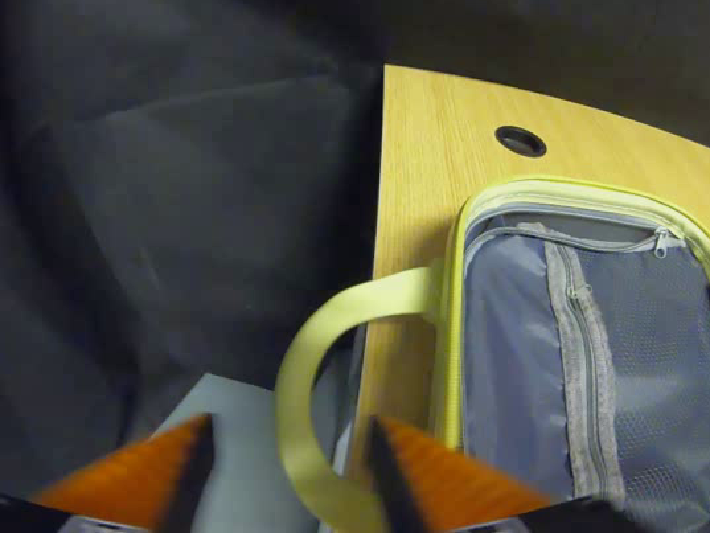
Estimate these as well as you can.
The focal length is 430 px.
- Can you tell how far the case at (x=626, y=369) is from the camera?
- about 0.241 m
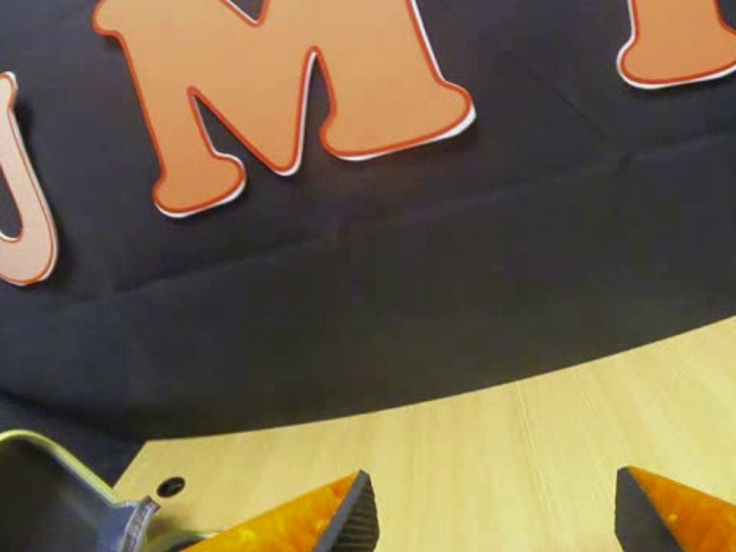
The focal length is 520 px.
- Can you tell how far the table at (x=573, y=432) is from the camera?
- about 0.503 m
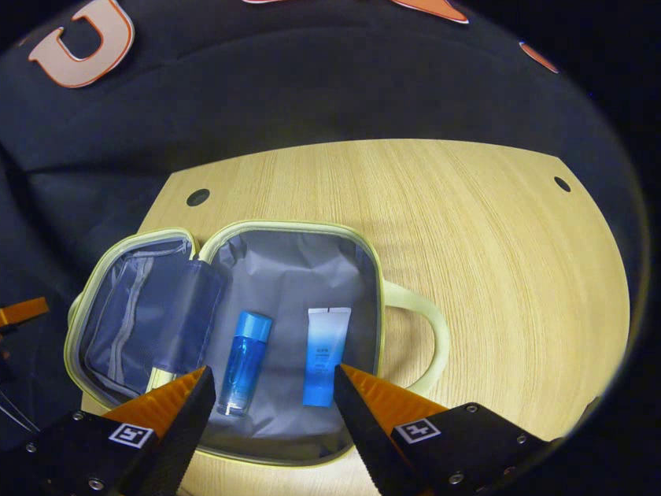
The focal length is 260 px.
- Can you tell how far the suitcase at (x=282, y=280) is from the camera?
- about 0.309 m
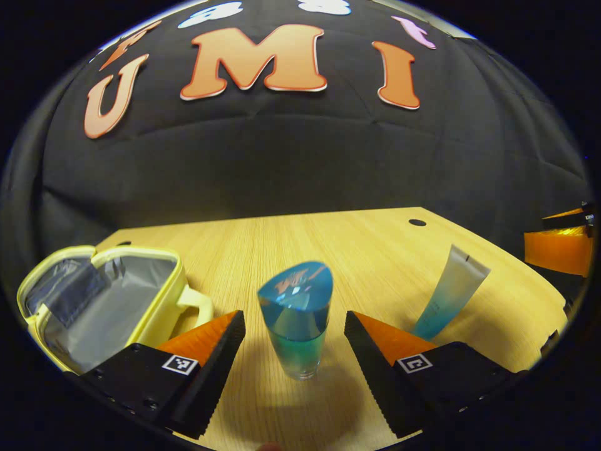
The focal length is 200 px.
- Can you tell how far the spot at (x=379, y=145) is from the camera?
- about 0.518 m
